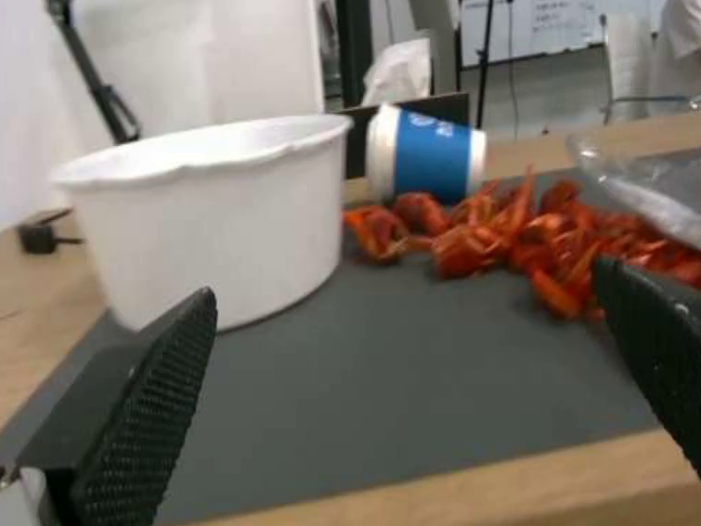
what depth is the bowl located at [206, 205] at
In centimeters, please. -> 28.5 cm.
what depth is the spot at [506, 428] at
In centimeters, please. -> 20.7 cm.
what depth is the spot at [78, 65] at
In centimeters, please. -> 64.7 cm.
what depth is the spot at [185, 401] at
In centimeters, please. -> 10.2 cm.
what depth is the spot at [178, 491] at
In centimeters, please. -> 20.5 cm.
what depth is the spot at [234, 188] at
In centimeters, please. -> 28.6 cm.
